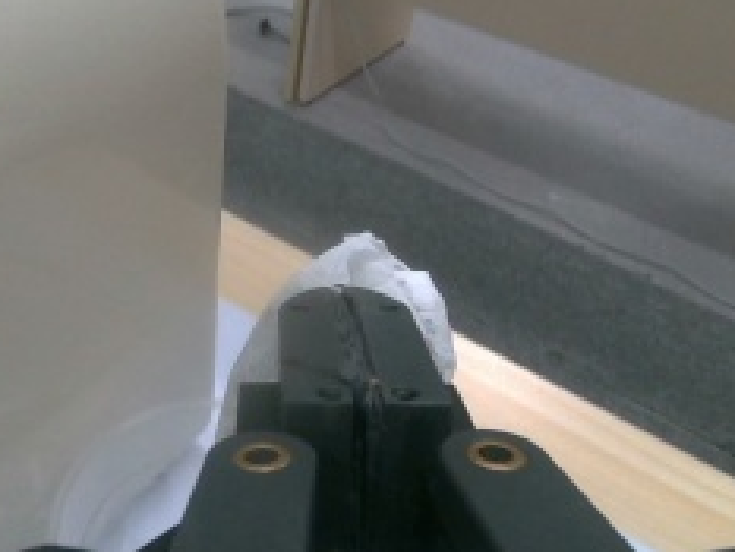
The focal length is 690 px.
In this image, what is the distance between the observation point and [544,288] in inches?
54.90

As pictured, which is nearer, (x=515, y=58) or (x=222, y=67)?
(x=222, y=67)

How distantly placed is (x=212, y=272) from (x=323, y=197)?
4.194 ft

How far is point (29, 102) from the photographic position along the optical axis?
0.388 feet

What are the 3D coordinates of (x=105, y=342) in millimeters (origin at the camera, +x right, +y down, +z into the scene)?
(-69, 17, 173)

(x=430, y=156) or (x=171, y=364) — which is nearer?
(x=171, y=364)

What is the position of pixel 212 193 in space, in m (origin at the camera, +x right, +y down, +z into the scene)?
(-0.043, -0.022, 0.185)

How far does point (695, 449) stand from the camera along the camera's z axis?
118.7cm

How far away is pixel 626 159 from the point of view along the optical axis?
1.806m

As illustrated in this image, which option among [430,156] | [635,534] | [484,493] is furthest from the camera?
[430,156]

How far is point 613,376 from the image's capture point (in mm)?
1265

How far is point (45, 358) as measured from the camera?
15.5 centimetres

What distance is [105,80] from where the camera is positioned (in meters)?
0.132

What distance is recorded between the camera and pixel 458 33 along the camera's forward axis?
217.5 centimetres

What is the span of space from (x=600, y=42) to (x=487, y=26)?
214 mm

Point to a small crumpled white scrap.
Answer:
(386, 279)

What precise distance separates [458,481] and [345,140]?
1.609 m

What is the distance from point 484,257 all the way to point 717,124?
1002 mm
